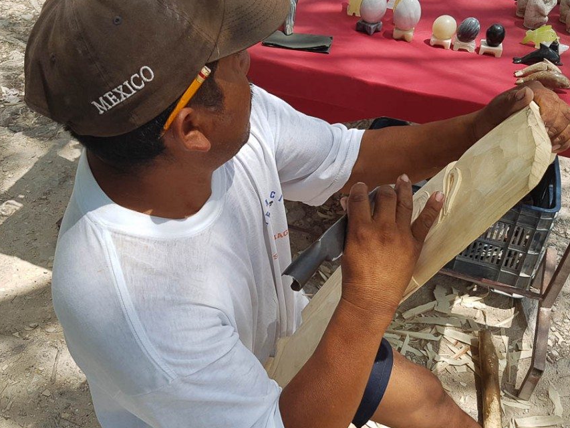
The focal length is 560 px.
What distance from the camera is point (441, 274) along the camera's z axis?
2.67 metres

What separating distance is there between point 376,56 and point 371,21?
213 millimetres

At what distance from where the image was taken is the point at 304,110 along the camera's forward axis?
2.15 meters

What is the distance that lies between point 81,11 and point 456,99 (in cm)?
137

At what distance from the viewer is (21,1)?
198 inches

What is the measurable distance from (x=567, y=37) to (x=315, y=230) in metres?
1.42

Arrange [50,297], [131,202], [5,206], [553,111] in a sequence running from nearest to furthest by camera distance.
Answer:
[131,202]
[553,111]
[50,297]
[5,206]

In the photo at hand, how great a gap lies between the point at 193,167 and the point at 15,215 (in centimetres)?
228

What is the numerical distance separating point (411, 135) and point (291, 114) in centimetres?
35

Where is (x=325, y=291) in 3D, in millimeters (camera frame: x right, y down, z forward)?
(105, 204, 1477)

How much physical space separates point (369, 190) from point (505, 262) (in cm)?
97

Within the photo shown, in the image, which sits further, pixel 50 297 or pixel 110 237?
pixel 50 297

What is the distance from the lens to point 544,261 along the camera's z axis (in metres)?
2.60

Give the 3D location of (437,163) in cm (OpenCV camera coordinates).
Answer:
(43, -14, 157)

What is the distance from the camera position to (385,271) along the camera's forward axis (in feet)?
3.49

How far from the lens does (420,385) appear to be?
1589 millimetres

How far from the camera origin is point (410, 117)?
1979mm

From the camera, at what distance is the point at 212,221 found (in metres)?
1.19

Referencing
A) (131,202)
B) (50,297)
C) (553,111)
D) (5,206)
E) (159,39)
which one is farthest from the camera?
(5,206)

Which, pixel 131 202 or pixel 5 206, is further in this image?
pixel 5 206

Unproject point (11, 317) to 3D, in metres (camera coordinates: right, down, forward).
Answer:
(-1.20, 0.46, 2.50)

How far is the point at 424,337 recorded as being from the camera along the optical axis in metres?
2.48

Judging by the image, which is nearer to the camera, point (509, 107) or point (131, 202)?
point (131, 202)
